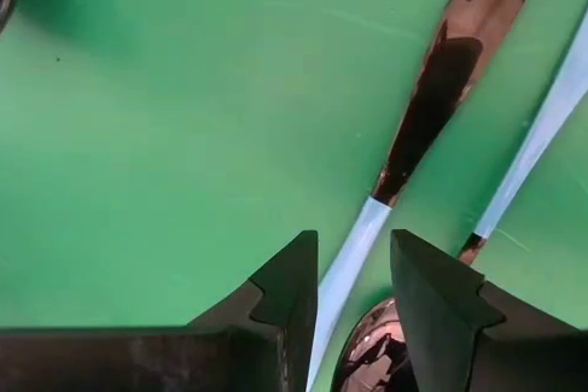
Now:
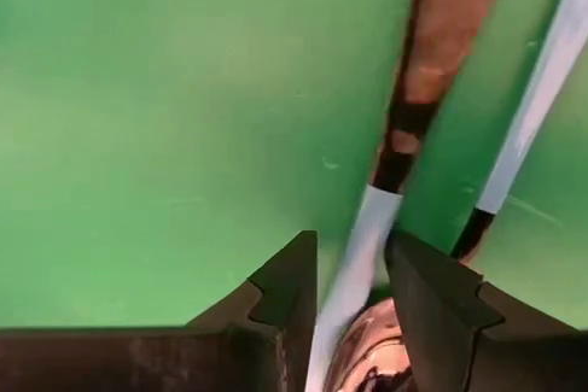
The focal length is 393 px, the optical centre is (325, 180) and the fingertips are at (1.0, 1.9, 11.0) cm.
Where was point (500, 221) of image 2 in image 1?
[489, 244]
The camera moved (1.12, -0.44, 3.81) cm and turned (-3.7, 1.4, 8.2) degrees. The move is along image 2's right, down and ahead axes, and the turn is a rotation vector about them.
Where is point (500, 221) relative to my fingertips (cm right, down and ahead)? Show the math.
In image 1: (489, 244)
Lens distortion: small
With the camera's turn undone = (489, 244) rotated by (3.7, -1.4, -8.2) degrees = (482, 195)
Parallax in y = 195 − 221 = -26 px
Pixels from centre = 195 − 180 = 15 px
Depth = (focal length × move down − pixels from centre × move ahead) / parallax = (393 × (-0.44) − 15 × 3.81) / (-26) = (-172.92 − 57.15) / (-26) = -230.07 / (-26) = 8.8 cm
Right of the camera = (x − centre x) × depth / focal length = (500 − 325) × 8.8 / 393 = 3.9 cm
Down from the camera = (y − centre y) × depth / focal length = (221 − 180) × 8.8 / 393 = 0.9 cm
From the fingertips = (right, down, depth) − fingertips = (3.9, 0.9, 8.8) − (1.0, 1.9, 11.0) = (2.9, -1.0, -2.2) cm
Would the fingertips close on that exact spot? maybe
